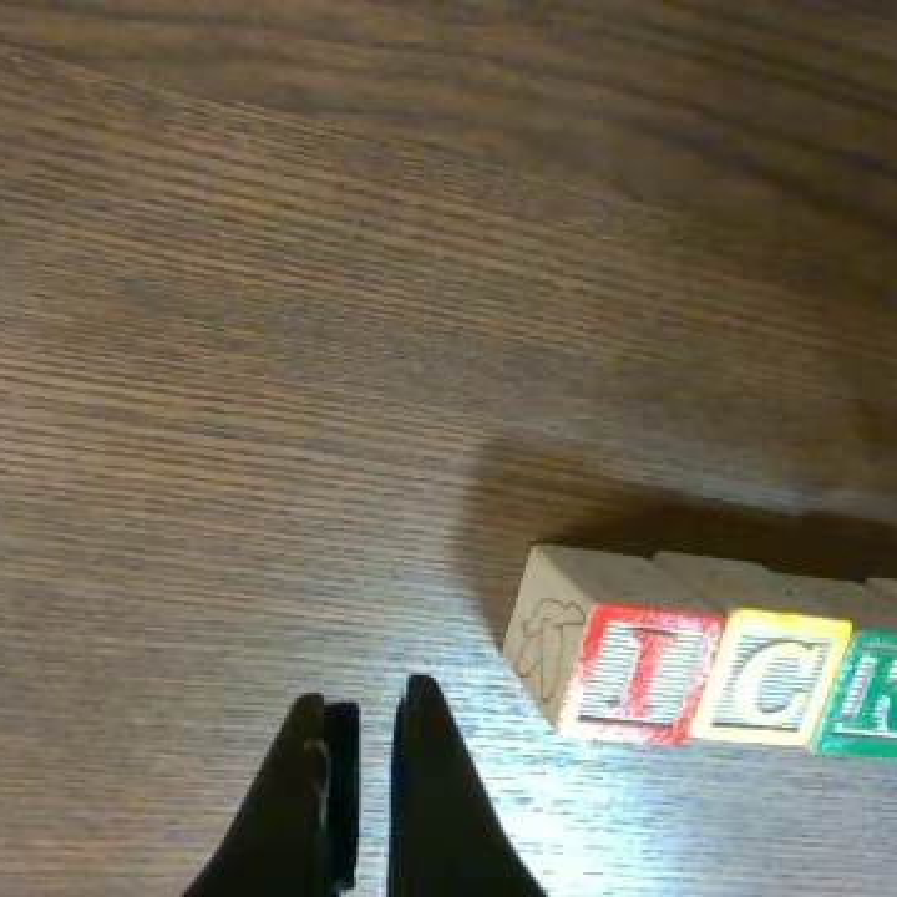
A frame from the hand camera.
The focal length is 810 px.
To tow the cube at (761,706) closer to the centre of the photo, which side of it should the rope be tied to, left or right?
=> left
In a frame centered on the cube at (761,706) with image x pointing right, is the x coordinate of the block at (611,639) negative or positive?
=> negative
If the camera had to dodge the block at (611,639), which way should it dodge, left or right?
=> left
